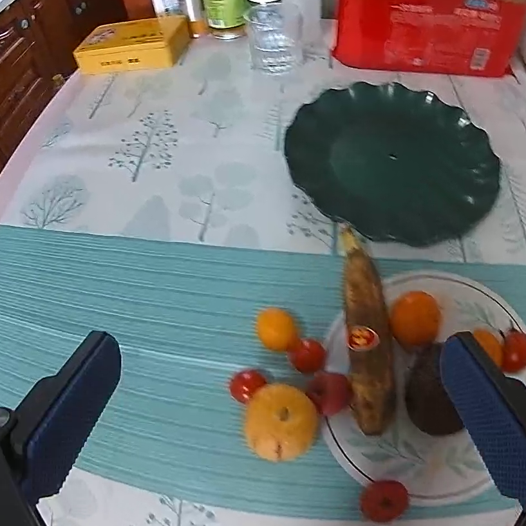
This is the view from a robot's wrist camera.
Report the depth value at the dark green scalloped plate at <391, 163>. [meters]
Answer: 0.423 meters
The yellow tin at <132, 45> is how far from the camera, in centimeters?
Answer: 55.3 centimeters
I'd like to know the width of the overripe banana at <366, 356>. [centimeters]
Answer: 3.4 centimeters
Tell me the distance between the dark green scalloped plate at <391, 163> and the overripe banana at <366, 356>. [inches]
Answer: 9.1 inches
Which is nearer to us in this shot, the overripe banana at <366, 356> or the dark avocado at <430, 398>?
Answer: the dark avocado
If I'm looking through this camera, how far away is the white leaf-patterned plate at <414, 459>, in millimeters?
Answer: 252 millimeters
